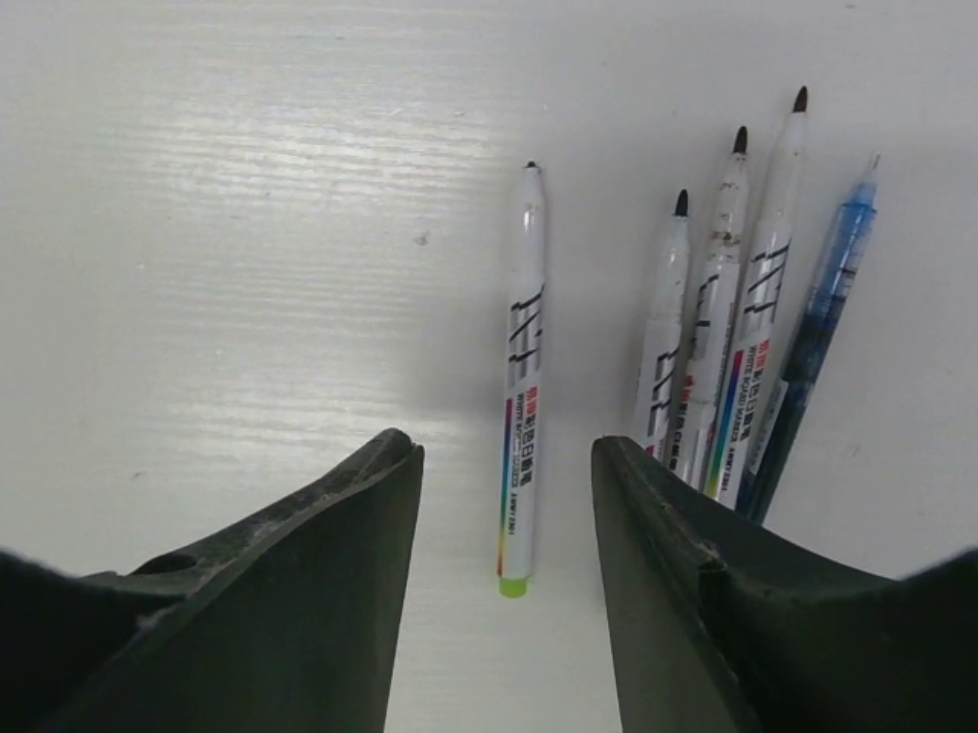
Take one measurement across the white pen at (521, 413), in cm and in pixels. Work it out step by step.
Real span ≈ 13.4 cm
Endpoints: (515, 596), (530, 163)
Apparent span = sqrt((530 - 515)^2 + (596 - 163)^2) = 433 px
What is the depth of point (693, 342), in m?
0.19
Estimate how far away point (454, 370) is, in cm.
19.7
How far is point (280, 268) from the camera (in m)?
0.19
